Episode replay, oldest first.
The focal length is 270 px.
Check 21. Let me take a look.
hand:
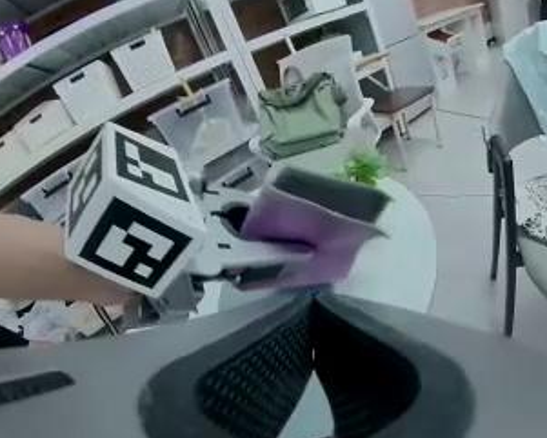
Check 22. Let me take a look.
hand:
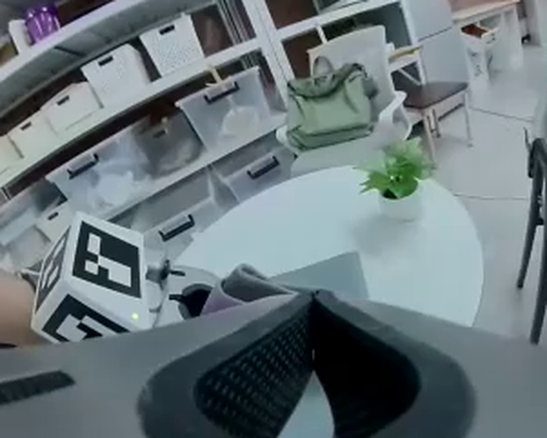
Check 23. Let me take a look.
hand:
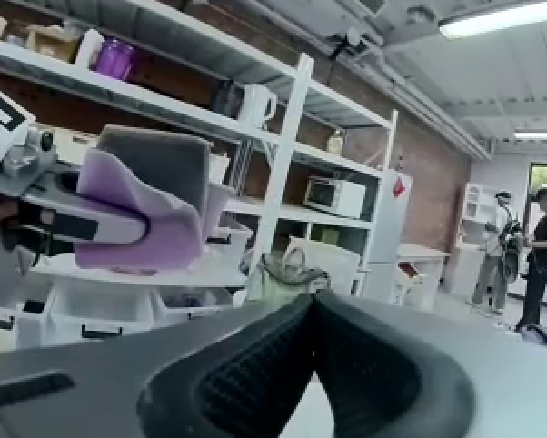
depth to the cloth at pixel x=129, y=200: 24.2 centimetres
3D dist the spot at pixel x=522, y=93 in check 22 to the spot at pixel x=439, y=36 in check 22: 94.6 centimetres
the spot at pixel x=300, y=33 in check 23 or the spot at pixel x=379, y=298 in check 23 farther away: the spot at pixel x=379, y=298 in check 23
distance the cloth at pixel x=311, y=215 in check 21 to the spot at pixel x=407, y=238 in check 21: 16.9 centimetres
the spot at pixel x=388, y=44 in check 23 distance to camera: 209.1 centimetres
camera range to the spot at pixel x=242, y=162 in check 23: 207.2 centimetres
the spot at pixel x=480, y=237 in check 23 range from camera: 410.0 centimetres
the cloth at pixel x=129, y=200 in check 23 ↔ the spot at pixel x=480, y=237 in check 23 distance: 539.2 centimetres
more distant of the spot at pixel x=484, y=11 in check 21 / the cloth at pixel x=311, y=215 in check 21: the spot at pixel x=484, y=11 in check 21
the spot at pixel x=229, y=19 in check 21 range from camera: 116.6 centimetres
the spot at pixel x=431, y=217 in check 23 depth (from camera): 395.8 centimetres
